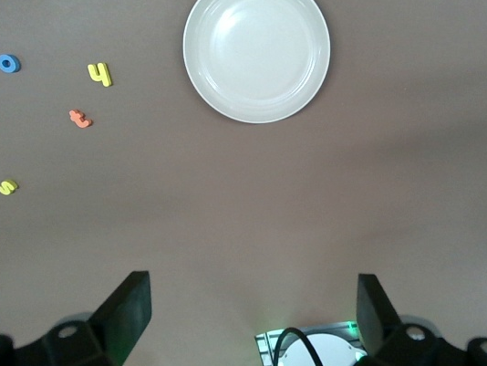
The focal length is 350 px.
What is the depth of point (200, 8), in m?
0.461
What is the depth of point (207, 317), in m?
0.662
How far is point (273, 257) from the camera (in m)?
0.617
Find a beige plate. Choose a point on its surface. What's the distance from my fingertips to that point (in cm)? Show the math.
Where the fingertips would meet: pixel (257, 281), depth ≈ 16.4 cm
Beige plate: pixel (257, 47), depth ≈ 49.2 cm
Ahead = object depth - fingertip depth = 49.2 - 16.4 = 32.8 cm
Right of the fingertips ≈ -2.1 cm
Down from the fingertips ≈ -20.7 cm
Straight-line distance = sqrt(ahead^2 + right^2 + down^2) = sqrt(32.8^2 + (-2.1)^2 + (-20.7)^2) = 38.8 cm
